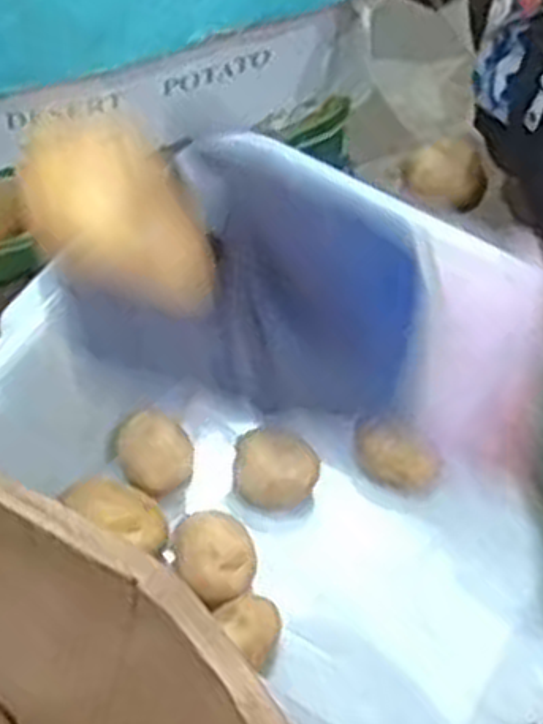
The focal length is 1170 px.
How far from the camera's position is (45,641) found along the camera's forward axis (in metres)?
0.672

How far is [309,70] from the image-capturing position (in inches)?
38.04

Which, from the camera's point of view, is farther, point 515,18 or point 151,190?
point 515,18

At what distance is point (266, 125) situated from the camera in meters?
0.980

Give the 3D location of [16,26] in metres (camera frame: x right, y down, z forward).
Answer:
(-0.172, -0.227, 0.770)

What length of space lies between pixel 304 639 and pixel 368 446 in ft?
1.698

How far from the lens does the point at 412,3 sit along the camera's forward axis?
4.304ft

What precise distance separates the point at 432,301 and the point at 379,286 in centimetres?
1.8

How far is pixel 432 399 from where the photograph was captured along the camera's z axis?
1.201 feet

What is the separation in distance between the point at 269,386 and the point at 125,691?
0.329m

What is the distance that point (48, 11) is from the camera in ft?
2.528

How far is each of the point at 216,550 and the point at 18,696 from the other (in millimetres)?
179

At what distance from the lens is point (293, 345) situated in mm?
382

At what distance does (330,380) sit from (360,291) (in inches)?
1.21

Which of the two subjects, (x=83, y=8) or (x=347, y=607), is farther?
(x=347, y=607)

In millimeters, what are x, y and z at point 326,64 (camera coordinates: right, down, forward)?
(46, -247, 966)

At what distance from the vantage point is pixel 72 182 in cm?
39.0

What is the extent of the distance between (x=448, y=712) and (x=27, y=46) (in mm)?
550

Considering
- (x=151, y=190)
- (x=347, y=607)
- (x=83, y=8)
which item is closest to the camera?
(x=151, y=190)

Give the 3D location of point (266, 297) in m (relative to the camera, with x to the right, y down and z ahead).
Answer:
(-0.002, -0.021, 0.390)

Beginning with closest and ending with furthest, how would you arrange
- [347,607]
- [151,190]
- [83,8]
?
[151,190]
[83,8]
[347,607]

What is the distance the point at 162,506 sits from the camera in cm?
91.6
